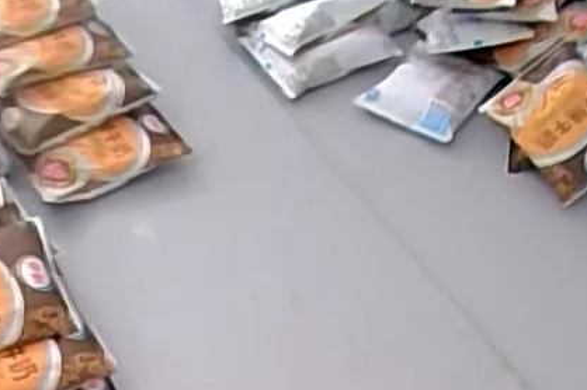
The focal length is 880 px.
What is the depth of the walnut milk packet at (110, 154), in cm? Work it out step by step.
Endpoints: (36, 191), (173, 127)
Physical span ≈ 12.5 cm
Span in pixels = sqrt((173 - 36)^2 + (191 - 127)^2) = 151 px
Depth = focal length * physical span / span in pixels = 880 * 12.5 / 151 = 72.8 cm
